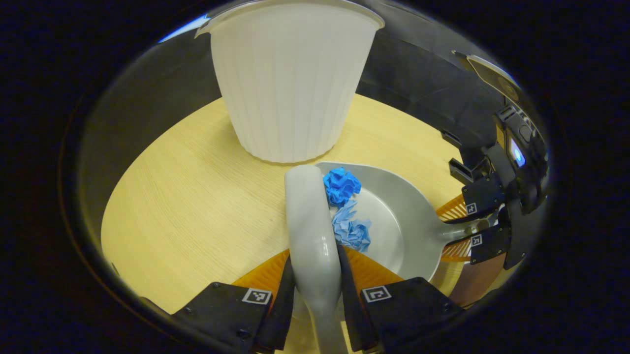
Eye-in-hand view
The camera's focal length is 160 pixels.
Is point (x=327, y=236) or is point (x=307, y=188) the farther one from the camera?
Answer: Point (x=307, y=188)
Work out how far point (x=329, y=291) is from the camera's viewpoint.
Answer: Approximately 8.7 centimeters
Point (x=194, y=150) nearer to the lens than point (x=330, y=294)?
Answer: No
